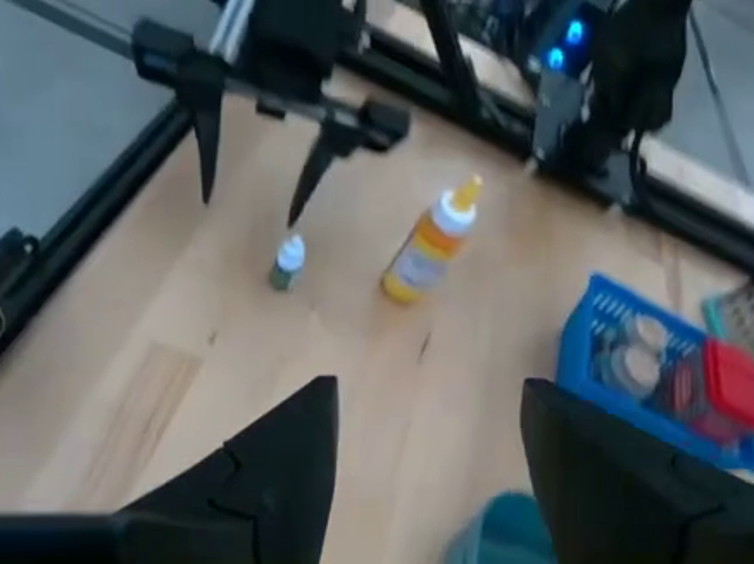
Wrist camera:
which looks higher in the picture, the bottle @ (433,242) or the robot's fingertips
The bottle @ (433,242)
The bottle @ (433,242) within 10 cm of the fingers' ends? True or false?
False
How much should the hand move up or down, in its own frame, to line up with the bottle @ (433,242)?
Down 3.7 cm
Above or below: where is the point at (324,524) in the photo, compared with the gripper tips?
Below
